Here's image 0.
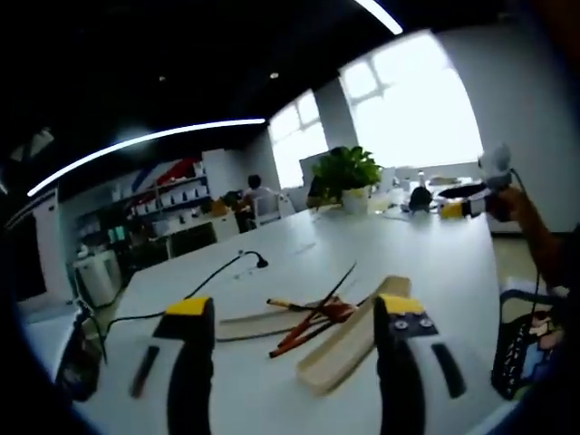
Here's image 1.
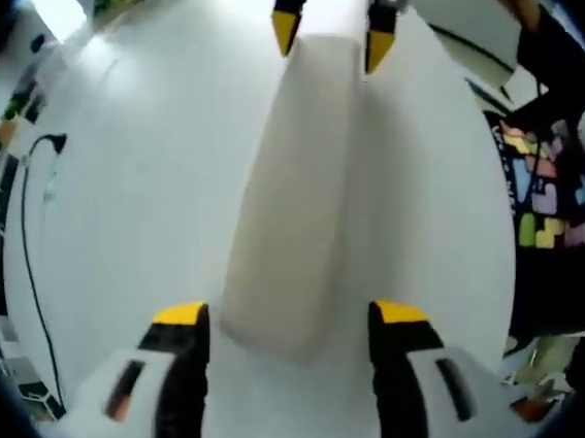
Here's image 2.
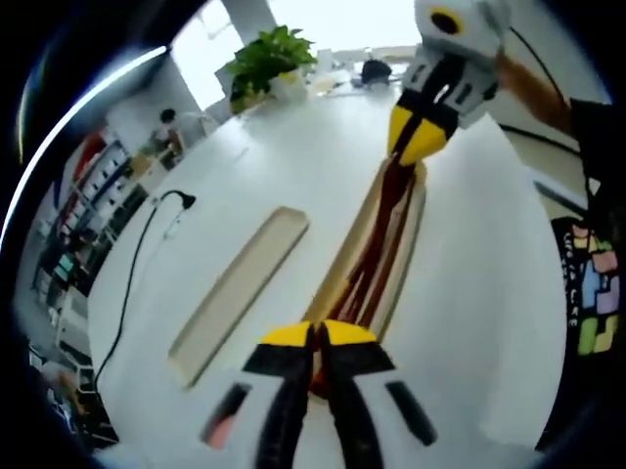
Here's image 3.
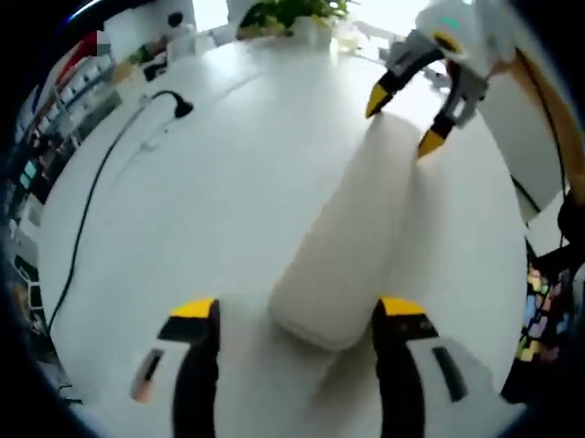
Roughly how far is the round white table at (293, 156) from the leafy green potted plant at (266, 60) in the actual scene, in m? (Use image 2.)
0.62
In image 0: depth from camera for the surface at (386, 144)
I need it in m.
2.27
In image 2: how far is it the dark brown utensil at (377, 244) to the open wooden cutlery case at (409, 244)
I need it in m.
0.03
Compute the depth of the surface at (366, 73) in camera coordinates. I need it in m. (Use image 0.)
2.06
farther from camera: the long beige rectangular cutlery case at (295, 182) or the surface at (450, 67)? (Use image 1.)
surface at (450, 67)
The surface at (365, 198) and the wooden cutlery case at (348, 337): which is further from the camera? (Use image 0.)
surface at (365, 198)
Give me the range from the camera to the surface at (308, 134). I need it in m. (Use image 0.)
3.37
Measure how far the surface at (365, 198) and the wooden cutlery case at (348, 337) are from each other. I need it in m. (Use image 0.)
0.76
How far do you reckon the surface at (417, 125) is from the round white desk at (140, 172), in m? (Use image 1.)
0.24
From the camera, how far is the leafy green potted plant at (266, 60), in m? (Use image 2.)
0.59
